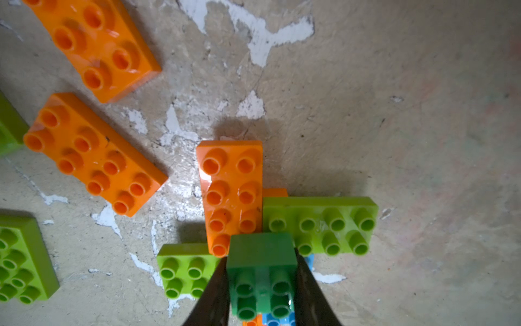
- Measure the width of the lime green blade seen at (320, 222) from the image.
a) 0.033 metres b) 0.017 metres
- a
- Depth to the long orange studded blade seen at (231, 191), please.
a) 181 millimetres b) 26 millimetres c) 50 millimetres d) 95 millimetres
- d
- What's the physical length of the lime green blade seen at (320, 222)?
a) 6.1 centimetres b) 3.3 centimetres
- a
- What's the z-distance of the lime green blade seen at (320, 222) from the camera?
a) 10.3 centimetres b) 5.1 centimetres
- a
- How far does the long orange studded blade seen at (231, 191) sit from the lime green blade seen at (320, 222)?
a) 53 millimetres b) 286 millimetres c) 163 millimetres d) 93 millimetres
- a
